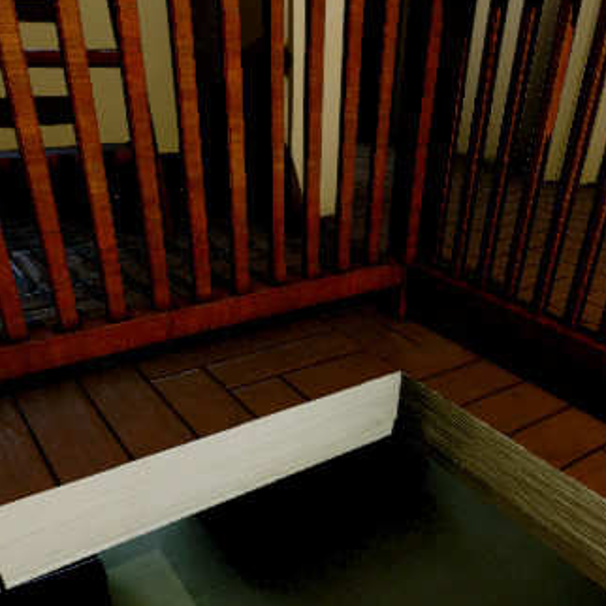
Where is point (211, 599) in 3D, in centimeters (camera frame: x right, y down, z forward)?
(-70, 228, 432)

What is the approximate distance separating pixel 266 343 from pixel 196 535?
3.87m

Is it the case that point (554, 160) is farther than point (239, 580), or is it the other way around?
point (239, 580)

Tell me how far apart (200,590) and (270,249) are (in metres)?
3.77

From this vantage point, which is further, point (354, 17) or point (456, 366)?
point (456, 366)

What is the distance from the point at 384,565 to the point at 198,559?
5.05 ft

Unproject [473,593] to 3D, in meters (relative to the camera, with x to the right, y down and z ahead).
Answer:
(1.35, 2.30, 4.36)

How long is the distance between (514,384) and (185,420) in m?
0.82

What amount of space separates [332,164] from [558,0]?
186 cm

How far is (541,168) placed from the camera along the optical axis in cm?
140

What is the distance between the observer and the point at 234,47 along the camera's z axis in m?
1.34

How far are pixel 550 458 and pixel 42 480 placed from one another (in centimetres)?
102

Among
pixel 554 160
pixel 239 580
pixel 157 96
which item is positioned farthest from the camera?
pixel 239 580

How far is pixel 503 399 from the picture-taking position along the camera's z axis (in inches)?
56.1

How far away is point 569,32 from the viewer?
4.27 ft

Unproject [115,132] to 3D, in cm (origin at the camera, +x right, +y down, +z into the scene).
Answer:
(-86, -75, 303)

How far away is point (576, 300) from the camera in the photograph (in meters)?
1.35

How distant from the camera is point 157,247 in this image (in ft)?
4.53

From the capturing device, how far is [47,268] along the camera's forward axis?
1.27 m

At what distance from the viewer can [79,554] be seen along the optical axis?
3.91 ft

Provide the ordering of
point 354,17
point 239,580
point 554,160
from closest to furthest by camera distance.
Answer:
point 354,17
point 554,160
point 239,580

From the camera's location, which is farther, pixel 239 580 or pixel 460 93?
pixel 239 580

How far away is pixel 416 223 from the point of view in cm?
175
